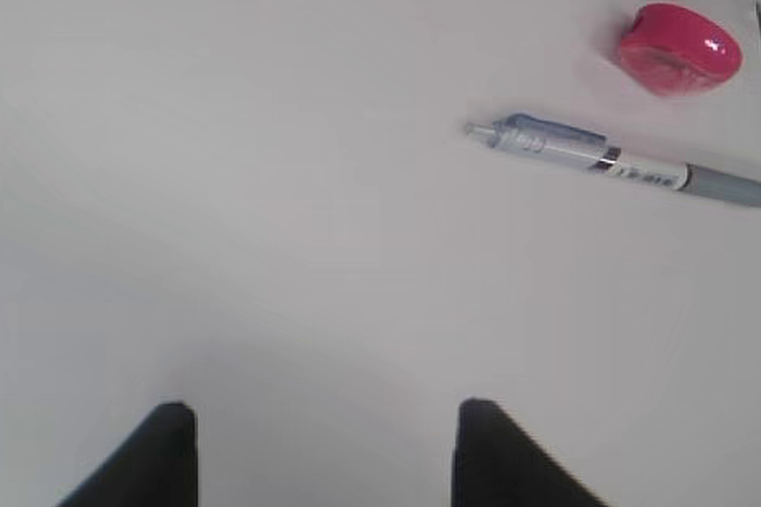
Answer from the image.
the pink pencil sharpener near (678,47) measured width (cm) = 4
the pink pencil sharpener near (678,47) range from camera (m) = 0.29
